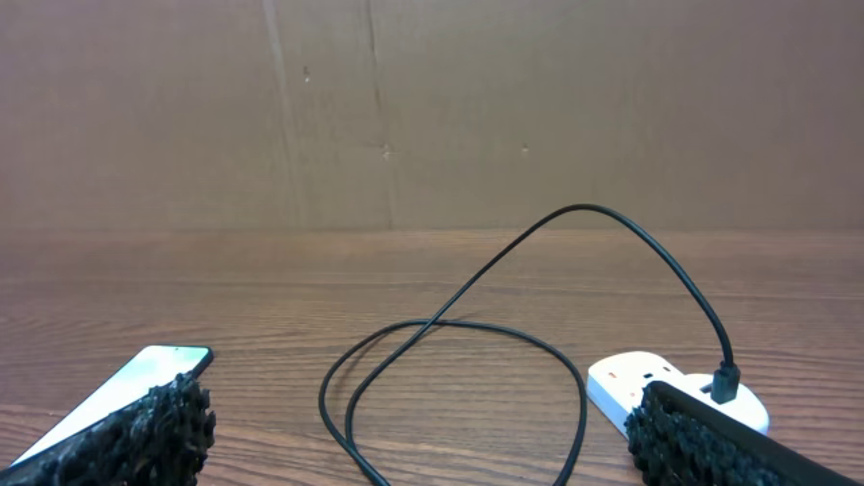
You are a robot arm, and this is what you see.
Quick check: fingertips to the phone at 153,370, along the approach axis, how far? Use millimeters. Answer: about 234mm
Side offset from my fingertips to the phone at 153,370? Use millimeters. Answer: left: 249mm
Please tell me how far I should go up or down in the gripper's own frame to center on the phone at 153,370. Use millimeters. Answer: down: 197mm
